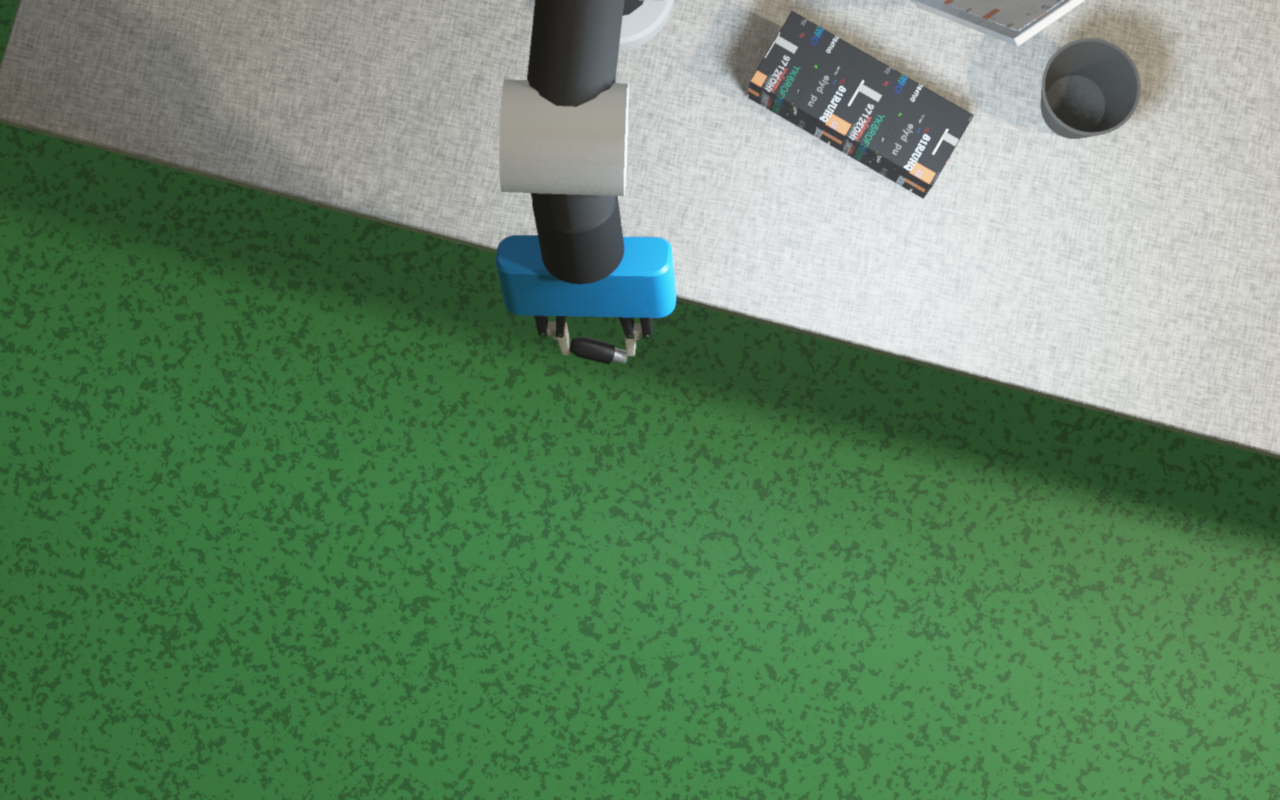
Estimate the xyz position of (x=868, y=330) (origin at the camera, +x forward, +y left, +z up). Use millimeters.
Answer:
(1969, -210, 64)

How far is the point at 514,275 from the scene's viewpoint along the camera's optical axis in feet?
5.70

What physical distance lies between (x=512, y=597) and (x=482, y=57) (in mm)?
1021

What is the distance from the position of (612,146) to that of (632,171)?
1.320 ft

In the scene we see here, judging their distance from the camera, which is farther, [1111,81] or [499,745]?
[499,745]

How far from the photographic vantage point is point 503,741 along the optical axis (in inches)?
110.87

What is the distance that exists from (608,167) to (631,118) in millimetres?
409

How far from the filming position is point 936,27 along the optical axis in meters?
2.00

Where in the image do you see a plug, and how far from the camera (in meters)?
(597,350), 1.845 meters

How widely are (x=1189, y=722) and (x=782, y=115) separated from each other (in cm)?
123.5

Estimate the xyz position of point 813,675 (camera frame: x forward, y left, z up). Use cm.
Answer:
(282.4, -22.8, -36.3)

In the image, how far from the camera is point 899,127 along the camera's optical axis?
192.0 cm

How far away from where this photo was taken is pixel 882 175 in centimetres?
198.1

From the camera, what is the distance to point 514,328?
286.6 centimetres

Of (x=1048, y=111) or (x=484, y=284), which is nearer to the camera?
(x=1048, y=111)

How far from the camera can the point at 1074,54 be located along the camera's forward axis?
1.94 m

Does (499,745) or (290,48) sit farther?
(499,745)

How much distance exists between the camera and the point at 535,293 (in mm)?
1757
